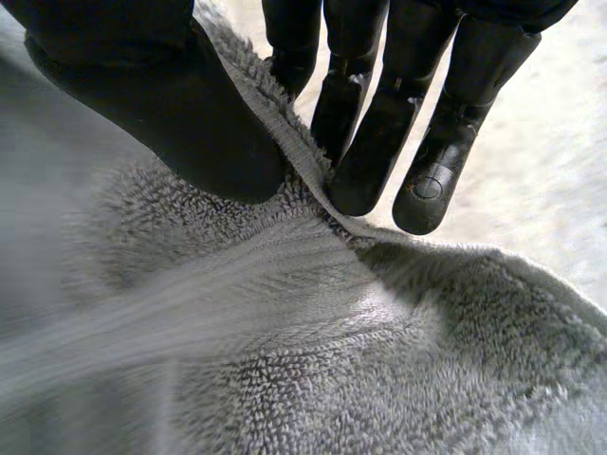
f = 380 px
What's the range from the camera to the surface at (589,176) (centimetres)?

Approximately 59.5cm

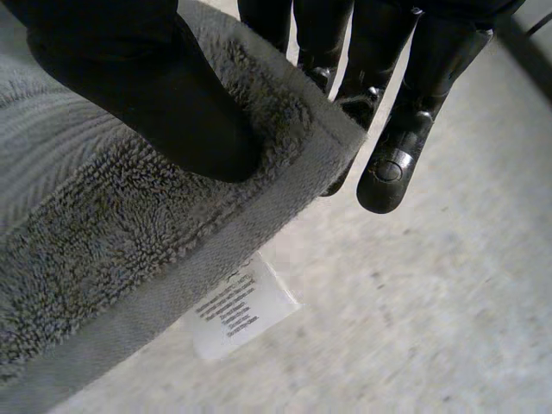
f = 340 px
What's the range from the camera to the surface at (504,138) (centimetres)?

Approximately 93.8cm

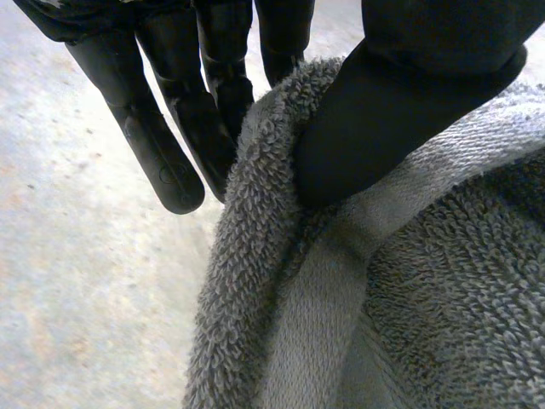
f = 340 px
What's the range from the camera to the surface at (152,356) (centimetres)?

Approximately 65.6cm

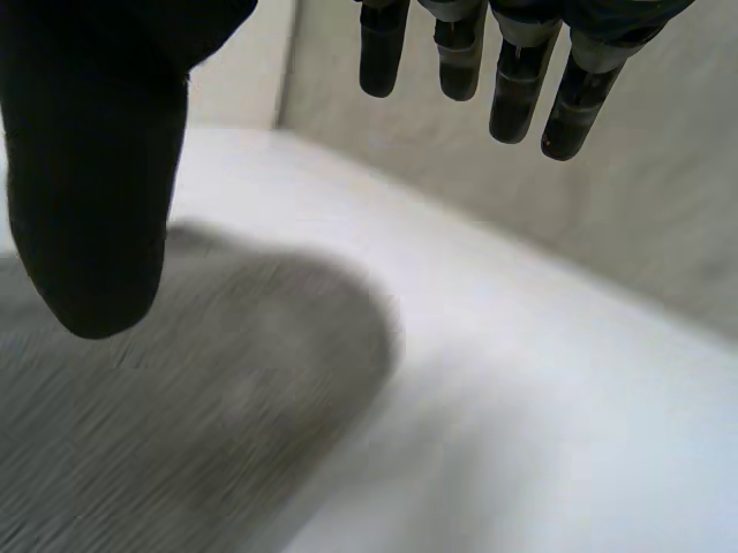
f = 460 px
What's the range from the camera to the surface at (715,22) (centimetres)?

Approximately 47.5cm

